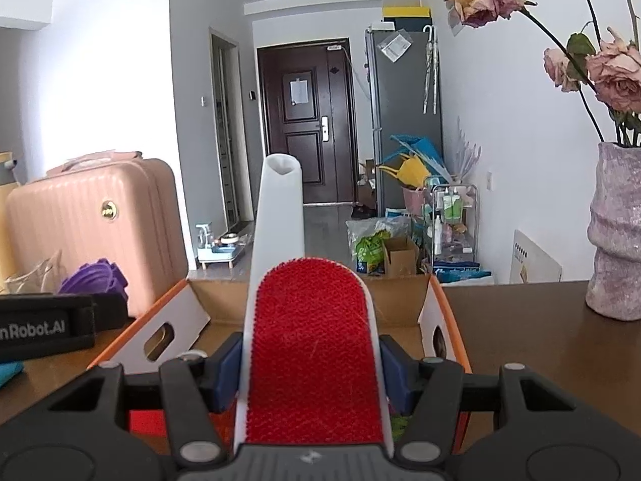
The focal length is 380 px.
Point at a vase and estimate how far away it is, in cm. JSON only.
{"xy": [631, 206], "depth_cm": 34.7}
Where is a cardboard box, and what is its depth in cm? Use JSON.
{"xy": [401, 254], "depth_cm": 219.3}
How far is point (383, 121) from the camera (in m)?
2.82
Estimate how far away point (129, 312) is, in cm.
51.8
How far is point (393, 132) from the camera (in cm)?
283.4
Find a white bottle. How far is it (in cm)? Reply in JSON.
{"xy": [438, 222], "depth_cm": 193.4}
